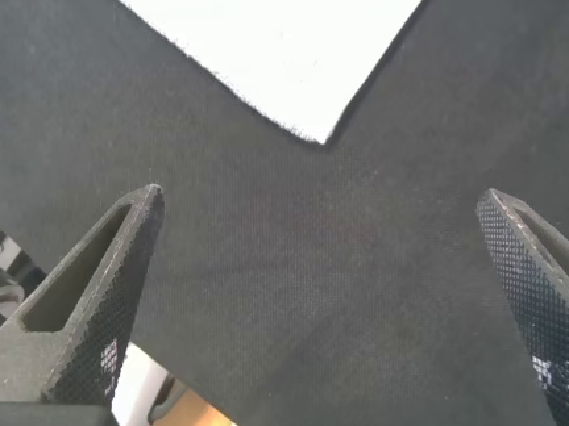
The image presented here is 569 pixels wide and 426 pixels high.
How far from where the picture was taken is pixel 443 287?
0.248 m

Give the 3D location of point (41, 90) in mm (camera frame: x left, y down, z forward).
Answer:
(150, -76, 265)

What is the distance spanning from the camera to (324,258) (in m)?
0.254

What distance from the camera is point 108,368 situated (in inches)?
3.72

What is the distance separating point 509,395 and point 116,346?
24.0 centimetres

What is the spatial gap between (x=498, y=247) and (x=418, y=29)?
171 mm

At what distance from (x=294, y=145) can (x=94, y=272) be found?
170mm

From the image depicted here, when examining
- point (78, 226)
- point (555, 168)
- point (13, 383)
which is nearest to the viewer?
point (13, 383)

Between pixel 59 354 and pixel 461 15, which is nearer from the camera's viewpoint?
pixel 59 354

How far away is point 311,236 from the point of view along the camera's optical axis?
0.833 ft

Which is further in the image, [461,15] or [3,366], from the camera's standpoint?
[461,15]

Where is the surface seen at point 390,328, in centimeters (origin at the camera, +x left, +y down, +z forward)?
(-6.3, 6.8, 25.2)

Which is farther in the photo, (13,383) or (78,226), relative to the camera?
(78,226)

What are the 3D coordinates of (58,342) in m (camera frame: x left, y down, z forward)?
(0.042, 0.024, 0.079)

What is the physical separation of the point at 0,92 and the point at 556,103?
332 mm

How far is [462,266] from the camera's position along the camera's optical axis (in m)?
0.247

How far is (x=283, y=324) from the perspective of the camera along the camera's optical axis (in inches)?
10.17

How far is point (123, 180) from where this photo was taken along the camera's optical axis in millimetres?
264

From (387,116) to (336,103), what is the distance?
31 mm

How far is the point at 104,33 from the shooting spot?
26.0cm

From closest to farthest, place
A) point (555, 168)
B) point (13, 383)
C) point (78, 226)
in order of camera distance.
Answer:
point (13, 383)
point (555, 168)
point (78, 226)

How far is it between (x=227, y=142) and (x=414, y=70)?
0.381 feet

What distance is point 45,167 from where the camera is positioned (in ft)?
0.880
